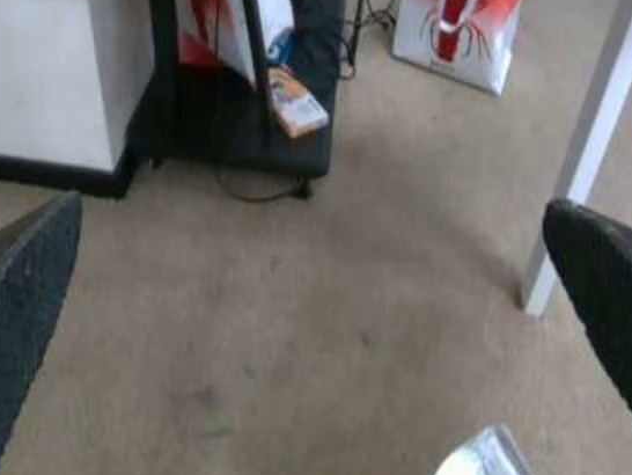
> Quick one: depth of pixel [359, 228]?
43.9in
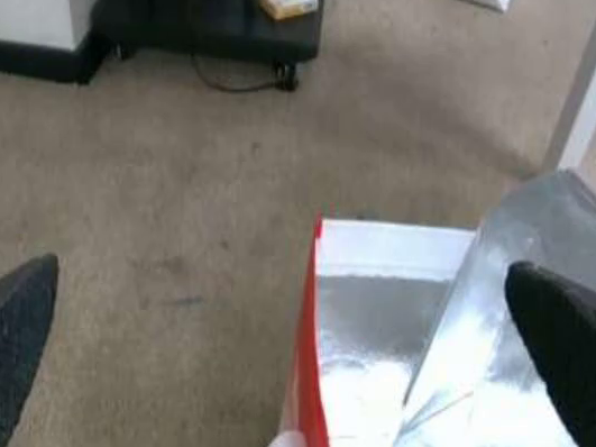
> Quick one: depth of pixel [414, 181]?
34.6in
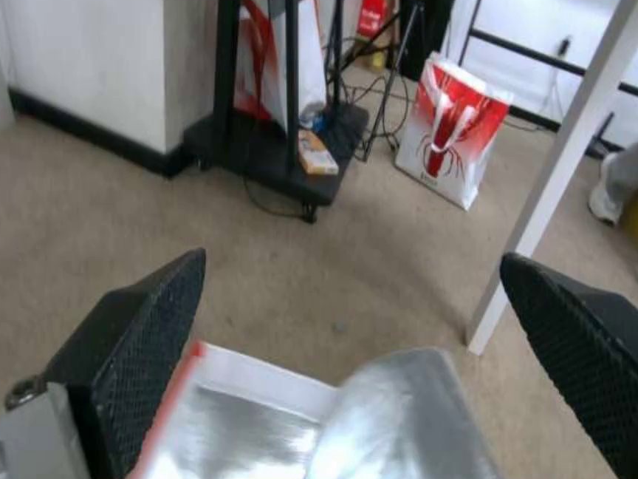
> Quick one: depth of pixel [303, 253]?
33.2in
